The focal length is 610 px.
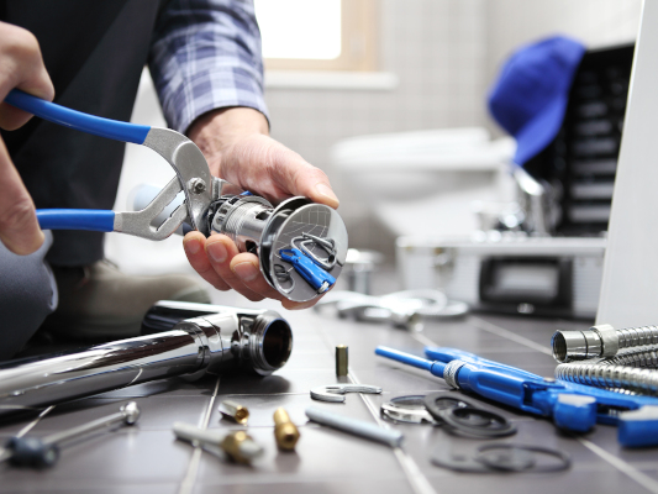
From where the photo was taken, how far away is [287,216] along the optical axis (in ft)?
1.52

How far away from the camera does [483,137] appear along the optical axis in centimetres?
221

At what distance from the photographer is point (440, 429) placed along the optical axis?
0.43 metres

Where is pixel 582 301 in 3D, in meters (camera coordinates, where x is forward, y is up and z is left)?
(0.98, -0.09, -0.41)

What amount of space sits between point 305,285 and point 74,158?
43 centimetres

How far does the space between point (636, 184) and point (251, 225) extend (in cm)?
39

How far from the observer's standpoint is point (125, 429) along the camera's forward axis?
0.43 meters

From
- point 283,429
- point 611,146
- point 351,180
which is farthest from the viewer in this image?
point 351,180

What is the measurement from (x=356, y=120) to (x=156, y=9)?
2.17m

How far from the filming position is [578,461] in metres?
0.37

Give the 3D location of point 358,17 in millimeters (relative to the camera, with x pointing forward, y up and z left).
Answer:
(2867, 1069, -139)

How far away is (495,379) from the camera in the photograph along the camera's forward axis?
1.51 feet

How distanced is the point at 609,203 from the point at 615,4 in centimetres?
93

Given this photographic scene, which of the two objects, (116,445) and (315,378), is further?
(315,378)

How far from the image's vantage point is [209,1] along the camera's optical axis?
2.57ft

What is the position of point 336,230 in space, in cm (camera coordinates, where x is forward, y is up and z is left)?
(50, 1, -1)

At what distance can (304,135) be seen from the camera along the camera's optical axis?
283cm

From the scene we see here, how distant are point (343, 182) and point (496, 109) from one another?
144cm

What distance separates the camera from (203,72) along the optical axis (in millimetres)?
734

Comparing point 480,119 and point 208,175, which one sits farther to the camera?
point 480,119

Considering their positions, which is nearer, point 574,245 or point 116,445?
point 116,445

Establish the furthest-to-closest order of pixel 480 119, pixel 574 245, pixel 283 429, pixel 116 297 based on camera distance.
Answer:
1. pixel 480 119
2. pixel 574 245
3. pixel 116 297
4. pixel 283 429

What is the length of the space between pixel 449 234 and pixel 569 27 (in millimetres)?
816
